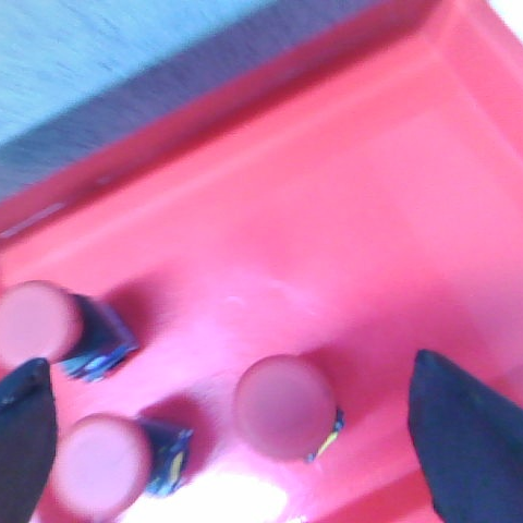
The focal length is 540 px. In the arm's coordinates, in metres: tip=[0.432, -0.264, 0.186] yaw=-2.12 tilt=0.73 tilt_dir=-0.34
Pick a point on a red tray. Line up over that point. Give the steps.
Red tray: pixel (384, 211)
Where the gripper would land: (285, 415)
Offset right in the image ≈ 0.050 m
Offset up in the image ≈ 0.107 m
Image right, in the arm's axes = (cos(yaw), sin(yaw)) = (cos(-2.12), sin(-2.12)) = (-0.522, -0.853)
Image up, in the arm's axes = (-sin(yaw), cos(yaw)) = (0.853, -0.522)
Move = offset right × image right + offset up × image up = 0.050 × (-0.522, -0.853) + 0.107 × (0.853, -0.522) = (0.065, -0.099) m
Goal = tip + move = (0.432, -0.264) + (0.065, -0.099) = (0.497, -0.363) m
Length of the move = √(0.065² + (-0.099)²) = 0.118 m
Lined up to begin with (within 0.02 m)? 0.118 ≥ 0.02, so no
